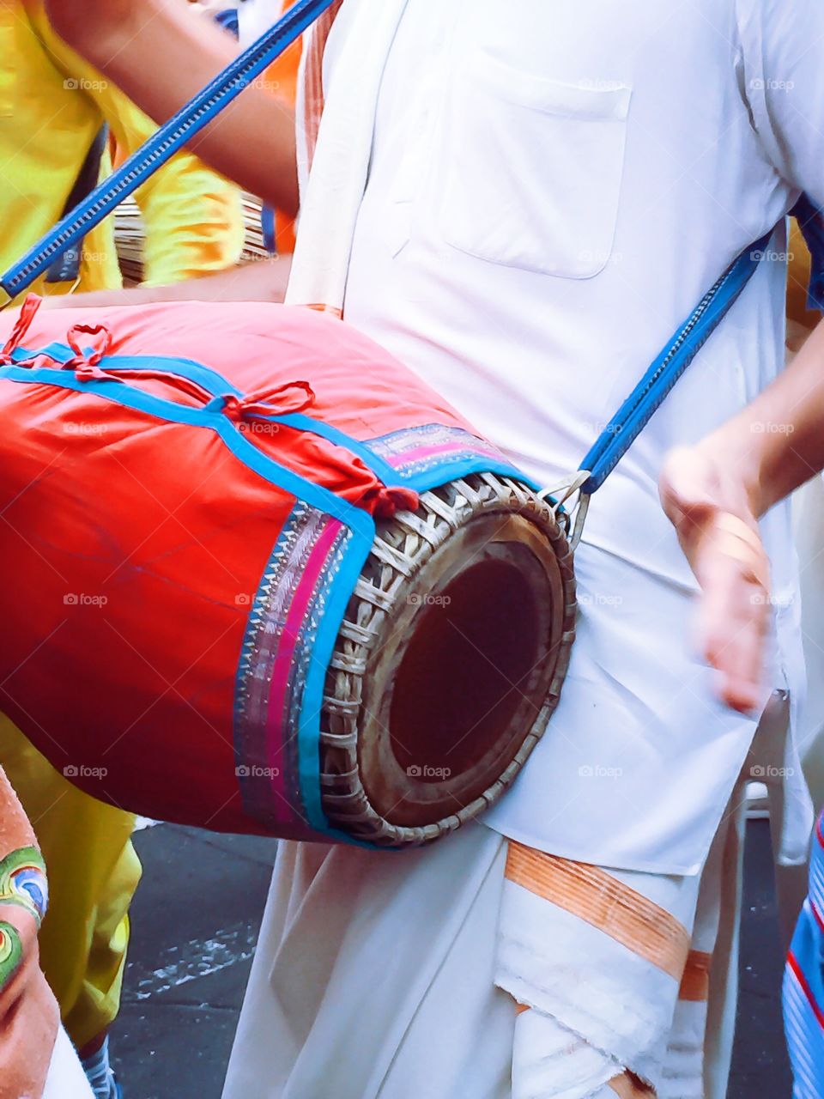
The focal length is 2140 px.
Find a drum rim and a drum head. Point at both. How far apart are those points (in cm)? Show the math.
Drum rim: at (353, 660), depth ≈ 117.1 cm
Drum head: at (446, 662), depth ≈ 125.6 cm
Difference in the image plane ≈ 5.3 cm
Depth difference = 125.6 - 117.1 = 8.5 cm
Total distance = sqrt(difference in the image plane^2 + depth difference^2) = sqrt(5.3^2 + 8.5^2) = 10.0 cm
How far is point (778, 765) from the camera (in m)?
1.442
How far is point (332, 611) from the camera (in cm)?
116.4
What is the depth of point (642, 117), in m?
1.341
